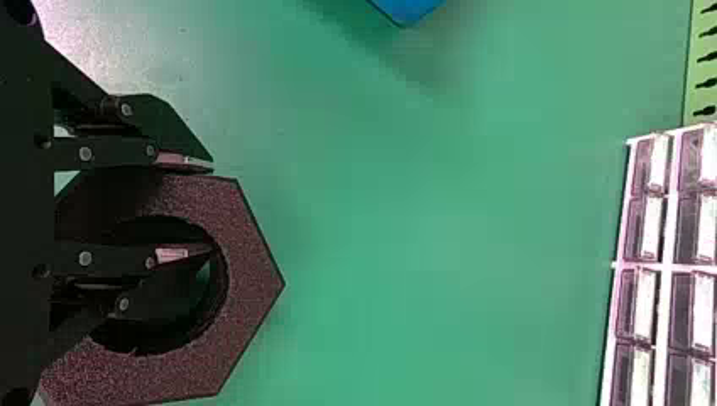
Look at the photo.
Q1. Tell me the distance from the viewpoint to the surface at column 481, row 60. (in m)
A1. 0.317 m

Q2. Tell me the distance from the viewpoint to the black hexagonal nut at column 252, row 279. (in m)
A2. 0.155 m

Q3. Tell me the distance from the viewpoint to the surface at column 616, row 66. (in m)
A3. 0.454 m

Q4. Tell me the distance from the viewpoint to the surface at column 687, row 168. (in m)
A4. 0.381 m

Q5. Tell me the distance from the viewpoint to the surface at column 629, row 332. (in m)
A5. 0.361 m

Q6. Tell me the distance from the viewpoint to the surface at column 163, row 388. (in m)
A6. 0.133 m

